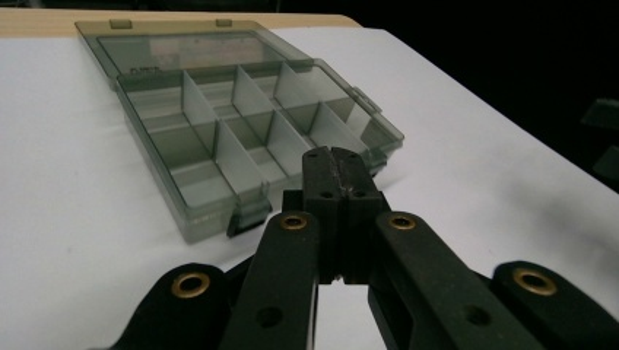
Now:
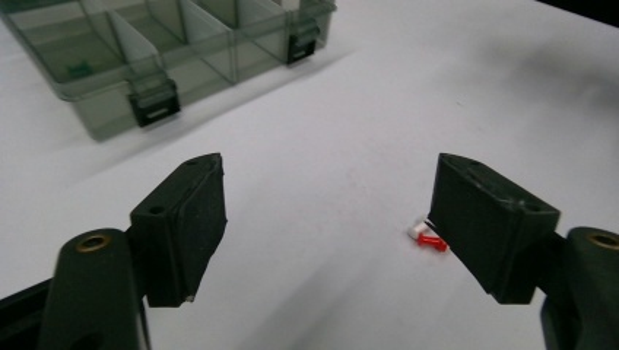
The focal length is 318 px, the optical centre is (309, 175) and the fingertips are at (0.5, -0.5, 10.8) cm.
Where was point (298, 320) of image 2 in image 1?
out of view
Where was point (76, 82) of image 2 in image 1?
[199, 207]
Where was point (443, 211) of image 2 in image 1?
out of view
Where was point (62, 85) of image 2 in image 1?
[189, 209]
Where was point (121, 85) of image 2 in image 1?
[231, 209]
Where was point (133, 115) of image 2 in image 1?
[226, 229]
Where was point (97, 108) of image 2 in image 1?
[203, 224]
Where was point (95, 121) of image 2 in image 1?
[195, 233]
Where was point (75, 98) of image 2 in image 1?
[194, 219]
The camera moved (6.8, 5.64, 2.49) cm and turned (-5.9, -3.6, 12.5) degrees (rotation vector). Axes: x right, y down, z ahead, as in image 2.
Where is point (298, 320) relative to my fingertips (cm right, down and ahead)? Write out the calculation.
Same point in image 1: out of view, so can't triangulate
Estimated depth ~ 13.5 cm
Right of the camera = (x - centre x) * depth / focal length = (298 - 309) * 13.5 / 318 = -0.5 cm
Down from the camera = (y - centre y) * depth / focal length = (320 - 175) * 13.5 / 318 = 6.2 cm
Offset = (right, down, depth) - fingertips = (-0.5, 6.2, 13.5) - (0.5, -0.5, 10.8) = (-1.0, 6.7, 2.7) cm
Is that point where the fingertips would close? no
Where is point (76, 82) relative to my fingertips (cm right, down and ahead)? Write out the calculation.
Same point in image 1: (199, 207)
Lens distortion: small
With the camera's turn undone = (199, 207) rotated by (5.9, 3.6, -12.5) degrees = (227, 194)
Shift in x = 227 - 76 = 151 px
Pixels from centre = 227 - 309 = -82 px
Depth = (focal length * move right - pixels from centre * move ahead) / shift = (318 * 6.8 - (-82) * 2.49) / 151 = (2162.4 - (-204.18)) / 151 = 2366.58 / 151 = 15.7 cm
Right of the camera ~ -11.7 cm
Down from the camera ~ -4.6 cm
Offset = (right, down, depth) - fingertips = (-11.7, -4.6, 15.7) - (0.5, -0.5, 10.8) = (-12.2, -4.1, 4.9) cm
Is that point where the fingertips would close? no
